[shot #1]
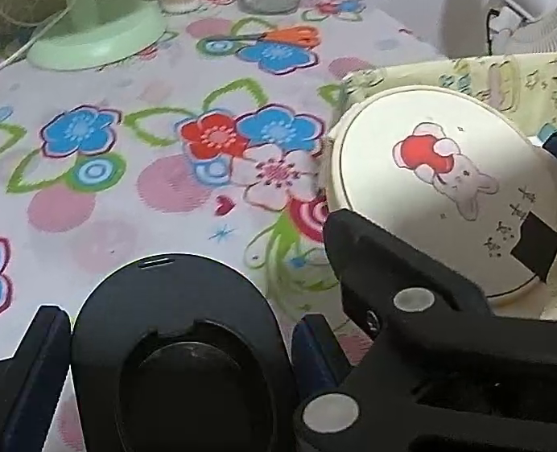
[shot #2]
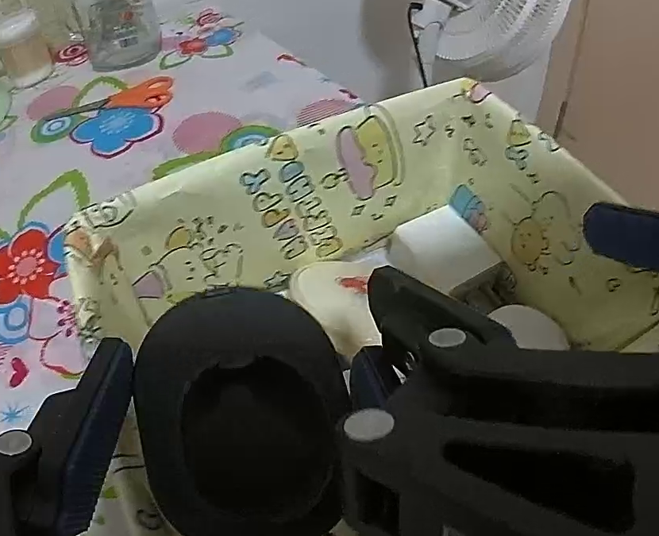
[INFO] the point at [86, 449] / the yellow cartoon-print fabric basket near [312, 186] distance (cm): 14.9
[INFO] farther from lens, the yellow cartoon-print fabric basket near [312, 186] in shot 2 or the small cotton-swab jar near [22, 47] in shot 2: small cotton-swab jar
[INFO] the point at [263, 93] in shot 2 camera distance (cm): 38.5
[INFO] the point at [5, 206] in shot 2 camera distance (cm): 30.9
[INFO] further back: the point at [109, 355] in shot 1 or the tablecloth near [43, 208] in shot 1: tablecloth near [43, 208] in shot 1
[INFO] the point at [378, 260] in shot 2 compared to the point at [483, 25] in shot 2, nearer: point at [378, 260] in shot 2
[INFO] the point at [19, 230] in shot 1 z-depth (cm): 32.2
